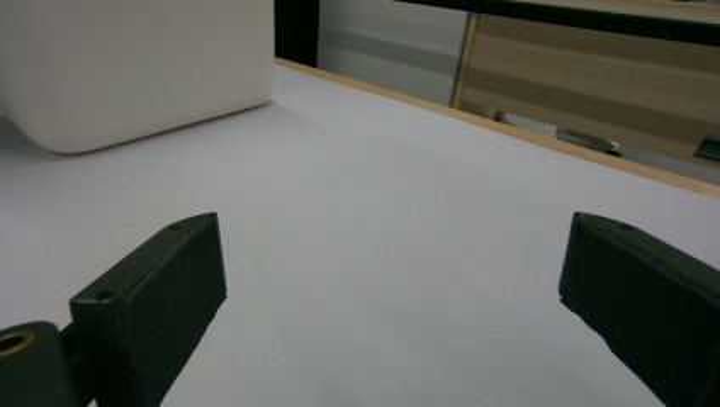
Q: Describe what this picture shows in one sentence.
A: Two dark gripper jaws are held open over a mostly empty white tabletop, with a white, round-cornered object at the upper left and a wooden edge along the far side.
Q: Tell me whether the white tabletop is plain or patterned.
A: Plain
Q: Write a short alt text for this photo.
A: Open gripper over a white tabletop
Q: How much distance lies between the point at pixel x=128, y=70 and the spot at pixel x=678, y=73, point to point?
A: They're about 1384 millimetres apart.
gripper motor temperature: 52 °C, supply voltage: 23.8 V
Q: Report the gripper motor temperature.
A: 52 °C
